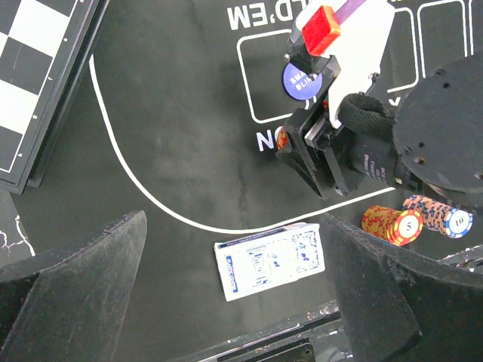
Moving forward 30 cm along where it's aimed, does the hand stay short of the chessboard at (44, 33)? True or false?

false

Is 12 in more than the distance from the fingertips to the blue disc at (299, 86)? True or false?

true

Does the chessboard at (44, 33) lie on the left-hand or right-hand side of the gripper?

left

